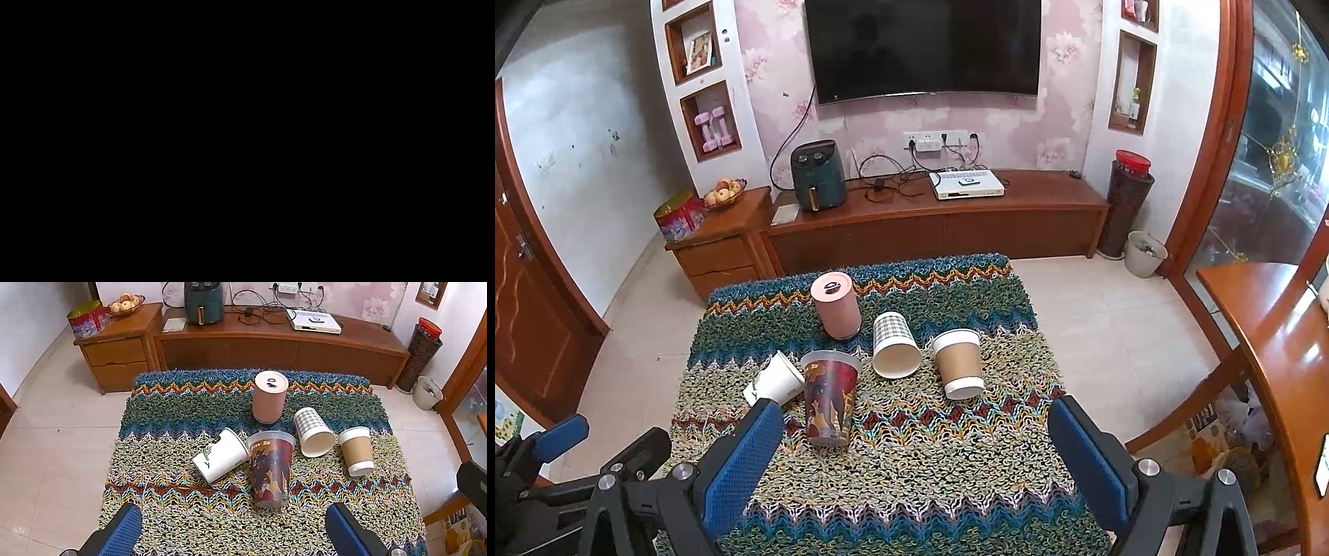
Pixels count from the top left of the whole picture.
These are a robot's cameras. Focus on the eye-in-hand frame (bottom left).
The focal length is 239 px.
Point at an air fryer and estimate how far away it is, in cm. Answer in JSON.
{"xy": [203, 299], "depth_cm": 116.6}
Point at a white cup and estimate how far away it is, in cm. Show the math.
Position in the image: (222, 455)
Opposite edges: (200, 473), (241, 440)
Span in pixels = √((241 − 200)² + (473 − 440)²) = 53 px
Actual span ≈ 8.9 cm
Distance = focal length × actual span ÷ span in pixels = 239 × 8.9 ÷ 53 = 40.1 cm
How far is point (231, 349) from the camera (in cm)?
136.9
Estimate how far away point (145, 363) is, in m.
1.315
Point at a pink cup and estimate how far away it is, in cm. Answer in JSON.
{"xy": [269, 402], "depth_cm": 45.3}
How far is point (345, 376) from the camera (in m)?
0.614
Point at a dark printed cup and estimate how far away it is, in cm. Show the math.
Position in the image: (271, 468)
Opposite edges: (249, 471), (290, 469)
Span in pixels = √((290 − 249)² + (471 − 469)²) = 41 px
Actual span ≈ 6.8 cm
Distance = focal length × actual span ÷ span in pixels = 239 × 6.8 ÷ 41 = 39.6 cm
